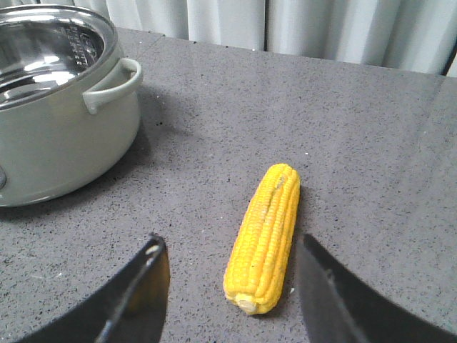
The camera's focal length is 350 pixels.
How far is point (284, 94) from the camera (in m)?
0.536
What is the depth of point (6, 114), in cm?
29.5
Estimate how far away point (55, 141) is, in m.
0.332
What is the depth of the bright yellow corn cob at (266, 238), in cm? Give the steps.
True size ~ 4.7 cm
Endpoints: (238, 233), (291, 243)
Apparent size = sqrt((291 - 238)**2 + (243 - 233)**2) = 54 px
Distance from the camera = focal length * true size / apparent size = 350 * 4.7 / 54 = 30.5 cm
